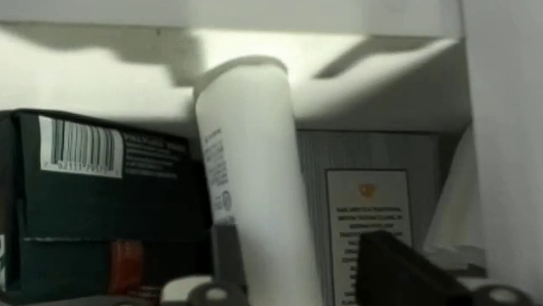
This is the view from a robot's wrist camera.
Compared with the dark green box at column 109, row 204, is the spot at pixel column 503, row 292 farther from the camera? no
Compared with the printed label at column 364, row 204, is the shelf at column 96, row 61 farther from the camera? no
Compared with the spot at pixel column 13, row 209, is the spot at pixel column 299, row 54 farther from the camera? no
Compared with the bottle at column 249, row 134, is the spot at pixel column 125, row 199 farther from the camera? yes
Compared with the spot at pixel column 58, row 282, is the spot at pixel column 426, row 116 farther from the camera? yes
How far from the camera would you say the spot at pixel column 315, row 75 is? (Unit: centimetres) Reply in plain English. Approximately 18.7 centimeters.
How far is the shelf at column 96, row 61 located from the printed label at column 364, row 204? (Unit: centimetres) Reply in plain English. Looks like 14.7 centimeters.
